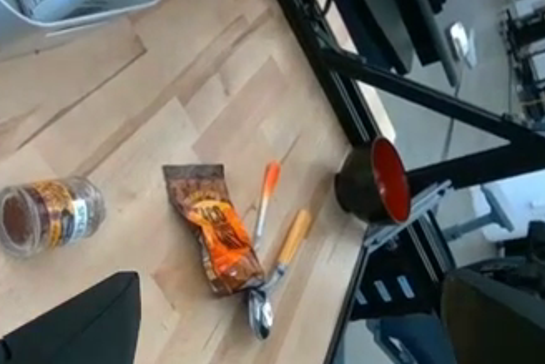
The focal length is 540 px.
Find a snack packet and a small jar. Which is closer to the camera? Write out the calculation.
Snack packet: at (215, 226), depth: about 45.8 cm
Small jar: at (47, 210), depth: about 30.1 cm
Comparison: 30.1 < 45.8
Answer: small jar
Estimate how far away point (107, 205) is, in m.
0.39
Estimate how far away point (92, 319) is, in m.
0.08
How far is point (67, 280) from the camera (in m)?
0.35
